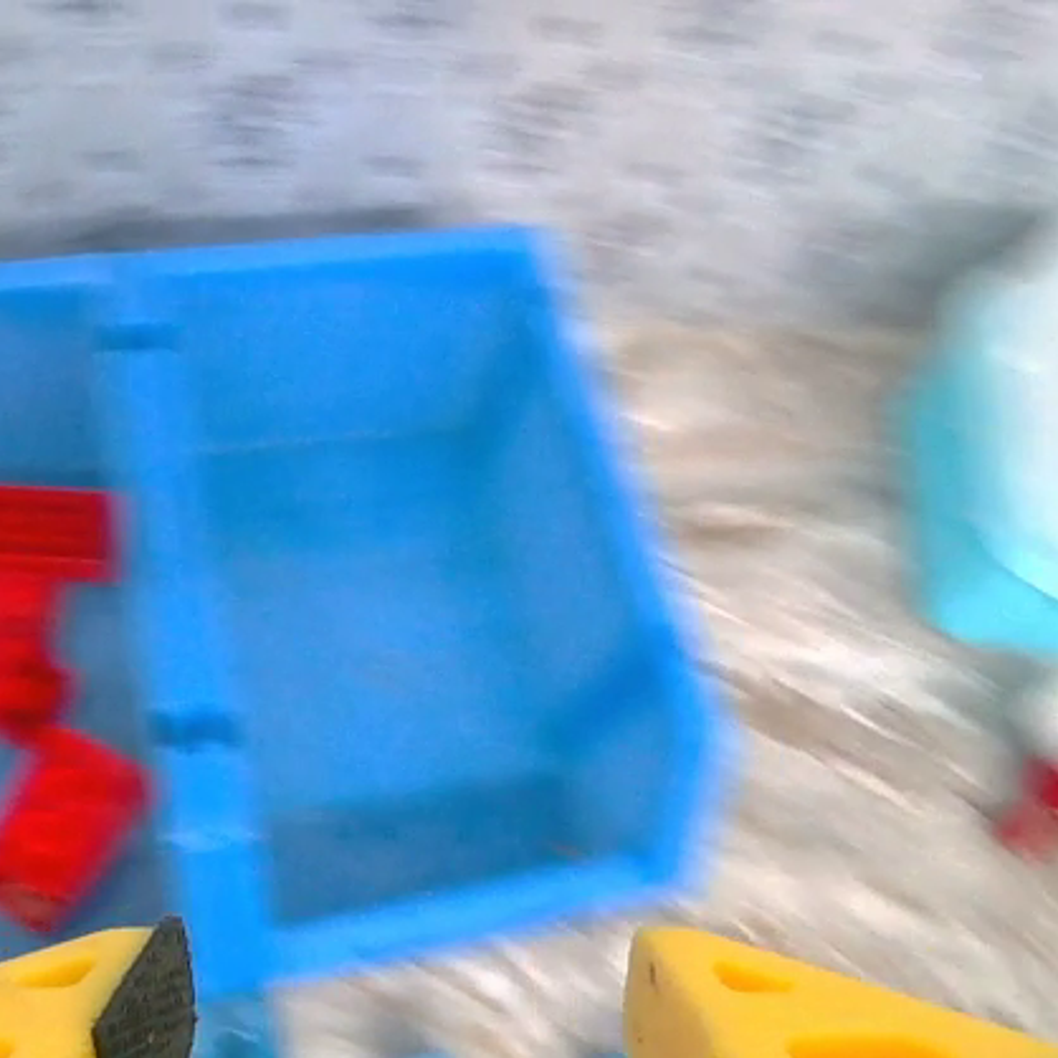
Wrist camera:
Query: State which way the red lego near [79, 798] must move sideways for it to be horizontally centred in the photo.
Result: right
Query: Check this for me: is the red lego near [79, 798] narrower than 60 mm? Reply YES or NO.
Result: YES
Query: To get to the red lego near [79, 798], must the blue tray near [388, 651] move right or left in the picture?
Result: left
